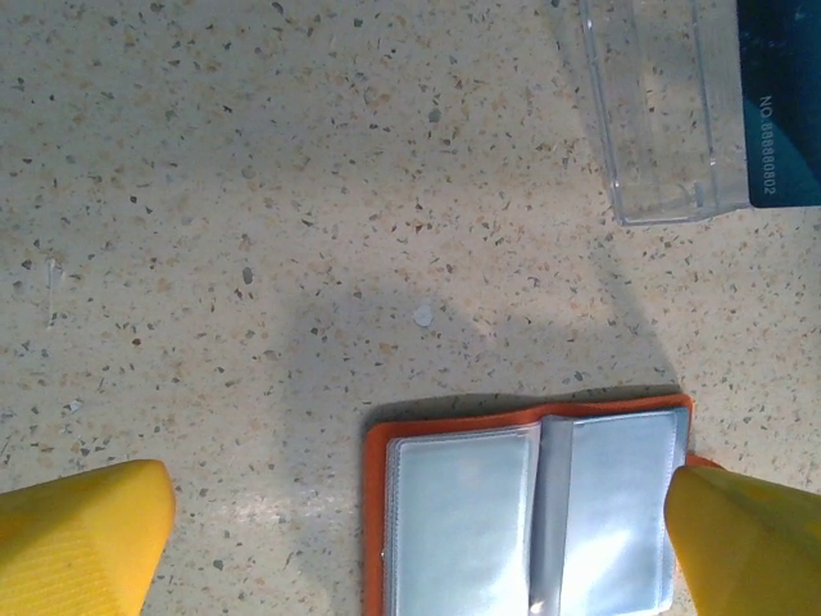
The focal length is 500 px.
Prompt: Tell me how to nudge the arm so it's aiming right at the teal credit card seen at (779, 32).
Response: right 10.8 centimetres and up 7.9 centimetres

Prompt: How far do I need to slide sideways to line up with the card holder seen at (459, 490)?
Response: right 1.6 centimetres

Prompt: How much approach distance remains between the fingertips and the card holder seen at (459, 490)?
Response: roughly 6.8 centimetres

